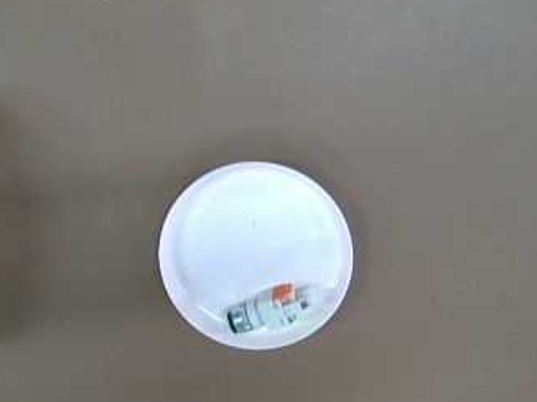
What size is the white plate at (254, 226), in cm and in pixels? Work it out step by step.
Physical span: about 18.2 cm
Edges: (170, 213), (341, 298)
Apparent span = sqrt((341 - 170)^2 + (298 - 213)^2) = 191 px
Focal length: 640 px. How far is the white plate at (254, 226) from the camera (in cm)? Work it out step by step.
Distance = focal length * physical span / apparent span = 640 * 18.2 / 191 = 61.0 cm
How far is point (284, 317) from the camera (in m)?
0.60
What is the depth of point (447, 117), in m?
0.59
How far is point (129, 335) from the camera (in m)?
0.65
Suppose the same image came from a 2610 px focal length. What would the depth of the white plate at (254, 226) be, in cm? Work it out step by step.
Distance = focal length * physical span / apparent span = 2610 * 18.2 / 191 = 248.7 cm
